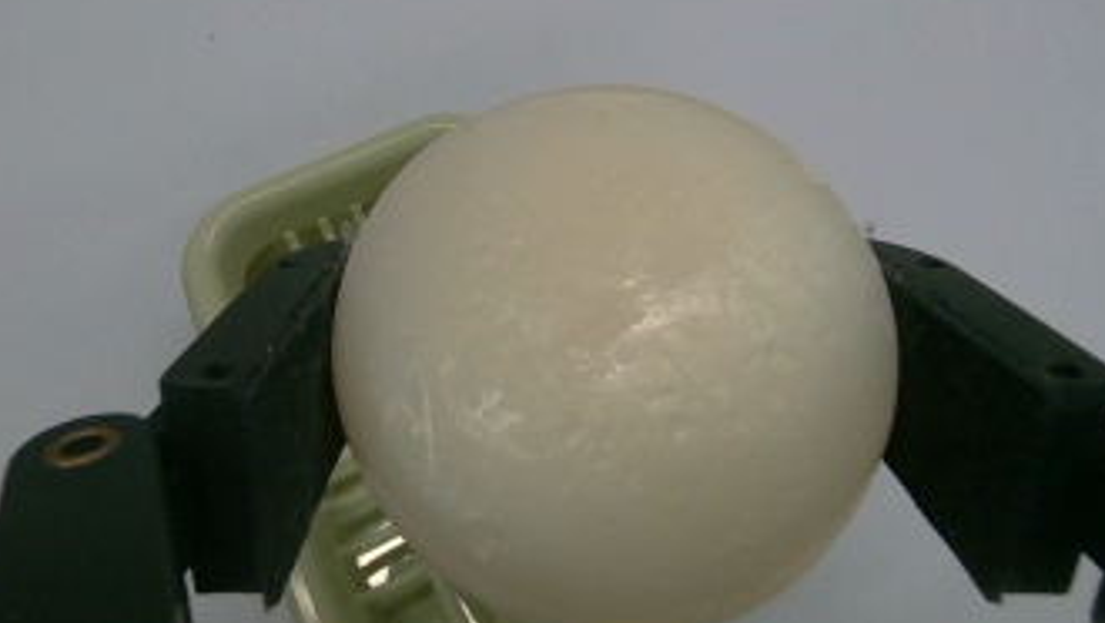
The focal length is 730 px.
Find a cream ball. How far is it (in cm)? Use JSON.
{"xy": [617, 336], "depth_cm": 7.0}
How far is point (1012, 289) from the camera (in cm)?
19.5
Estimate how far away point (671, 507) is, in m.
0.066
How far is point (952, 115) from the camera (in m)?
0.223
